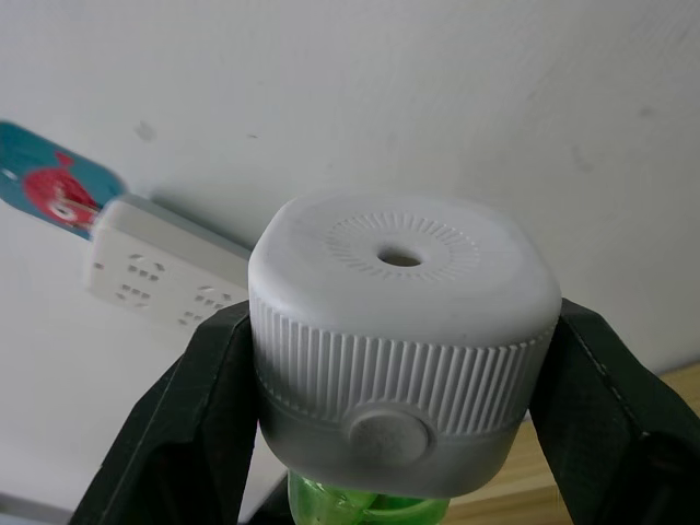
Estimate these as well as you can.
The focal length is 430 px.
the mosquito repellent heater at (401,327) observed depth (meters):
0.064
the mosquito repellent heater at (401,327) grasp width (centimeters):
5.0
